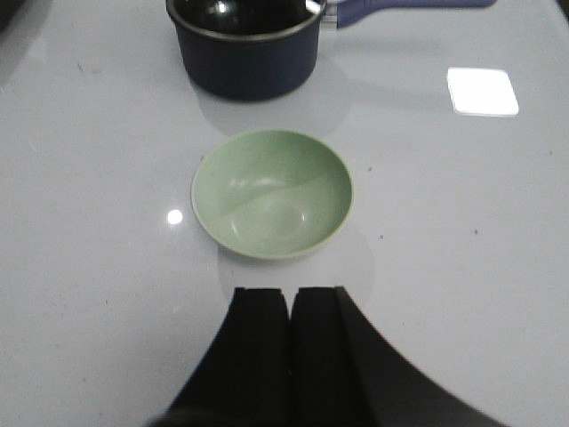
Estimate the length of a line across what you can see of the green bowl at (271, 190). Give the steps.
Physical span ≈ 13.5 cm
Edges: (191, 194), (352, 194)
Span in pixels = 352 - 191 = 161 px
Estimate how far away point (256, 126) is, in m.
0.487
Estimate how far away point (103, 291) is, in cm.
37.3
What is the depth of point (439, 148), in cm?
47.3
